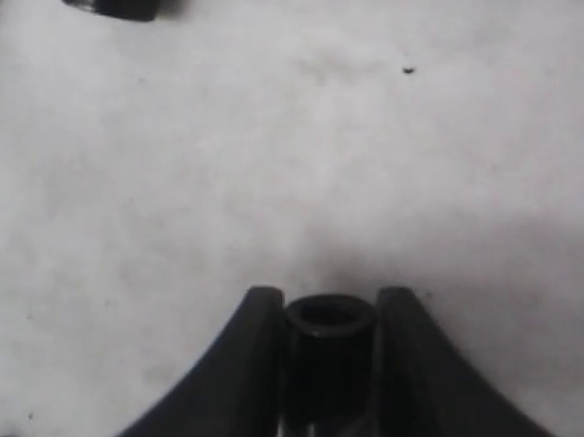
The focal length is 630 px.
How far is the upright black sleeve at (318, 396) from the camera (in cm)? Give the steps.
Real size ≈ 1.6 cm
Edges: (283, 396), (375, 397)
Apparent size = √((375 − 283)² + (397 − 396)²) = 92 px
Depth = focal length × real size / apparent size = 630 × 1.6 / 92 = 11.0 cm
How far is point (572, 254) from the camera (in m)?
0.109
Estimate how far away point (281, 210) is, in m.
0.129
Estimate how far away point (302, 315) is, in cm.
11.0
